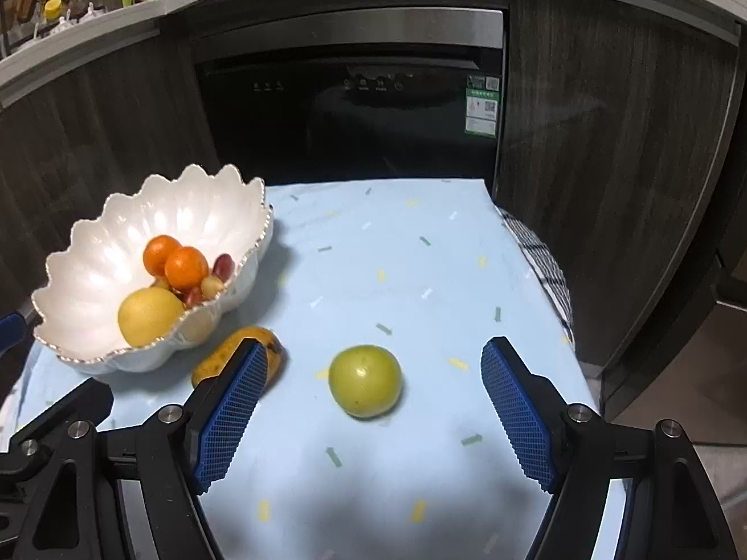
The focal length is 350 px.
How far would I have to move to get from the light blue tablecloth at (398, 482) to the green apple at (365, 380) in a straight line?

About 7.0 centimetres

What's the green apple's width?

About 4.7 centimetres

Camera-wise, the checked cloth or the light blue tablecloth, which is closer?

The light blue tablecloth

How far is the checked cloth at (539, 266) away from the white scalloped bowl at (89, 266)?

About 49.8 centimetres

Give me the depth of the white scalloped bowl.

About 31.7 centimetres

